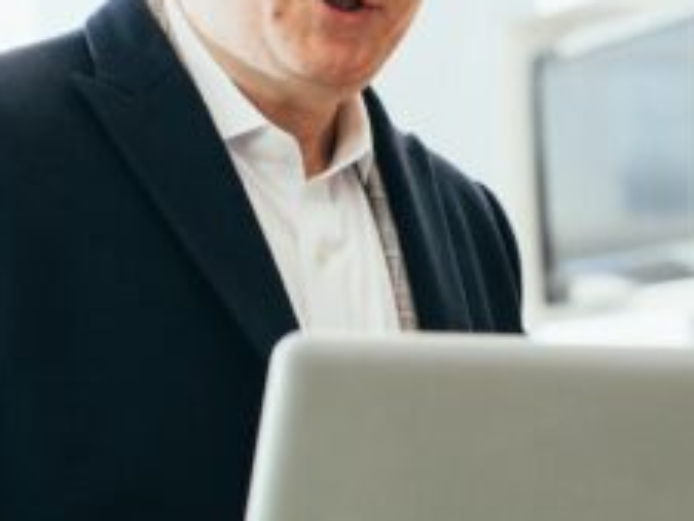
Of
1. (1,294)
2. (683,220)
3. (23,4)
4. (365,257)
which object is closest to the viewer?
(1,294)

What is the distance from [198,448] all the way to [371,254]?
0.99 feet

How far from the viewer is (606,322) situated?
197 inches

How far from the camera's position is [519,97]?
5.26 metres

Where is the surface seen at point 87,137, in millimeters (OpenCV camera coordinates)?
(-158, -76, 1585)

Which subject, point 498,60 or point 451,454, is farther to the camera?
point 498,60

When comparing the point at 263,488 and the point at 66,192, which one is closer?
the point at 263,488

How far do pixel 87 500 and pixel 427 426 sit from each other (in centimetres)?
48

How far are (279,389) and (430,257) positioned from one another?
2.55ft

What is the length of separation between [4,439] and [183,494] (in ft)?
0.35

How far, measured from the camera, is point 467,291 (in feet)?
6.12

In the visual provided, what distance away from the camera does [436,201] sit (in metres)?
1.87

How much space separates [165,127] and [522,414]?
0.60 metres

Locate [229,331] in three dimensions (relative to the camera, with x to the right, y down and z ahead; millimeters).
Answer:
(-70, 42, 1543)

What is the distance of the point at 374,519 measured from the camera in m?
1.06

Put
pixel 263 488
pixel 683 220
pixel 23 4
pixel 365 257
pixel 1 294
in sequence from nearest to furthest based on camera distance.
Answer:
pixel 263 488 < pixel 1 294 < pixel 365 257 < pixel 683 220 < pixel 23 4

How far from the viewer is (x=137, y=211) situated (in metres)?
1.56

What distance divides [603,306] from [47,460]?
3576mm

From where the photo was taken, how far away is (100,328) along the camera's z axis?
151 centimetres

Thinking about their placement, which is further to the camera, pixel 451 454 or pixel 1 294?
pixel 1 294

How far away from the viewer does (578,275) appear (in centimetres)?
510

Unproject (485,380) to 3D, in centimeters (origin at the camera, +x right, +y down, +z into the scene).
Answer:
(6, 5, 104)

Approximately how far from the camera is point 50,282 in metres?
1.51
